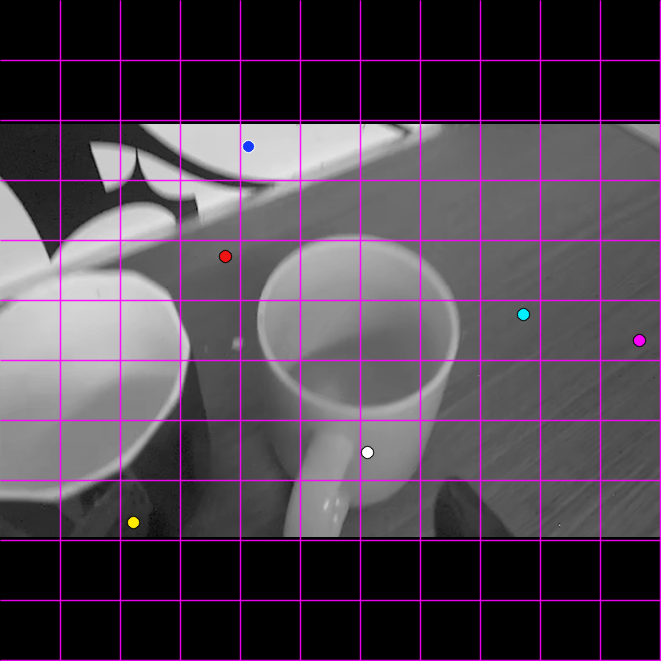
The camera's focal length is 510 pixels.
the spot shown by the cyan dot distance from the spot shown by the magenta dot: 2.6 inches
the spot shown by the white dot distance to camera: 8.2 inches
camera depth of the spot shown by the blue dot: 15.6 inches
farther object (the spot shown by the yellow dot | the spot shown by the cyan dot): the spot shown by the cyan dot
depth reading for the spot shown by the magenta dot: 13.1 inches
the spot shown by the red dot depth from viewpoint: 14.2 inches
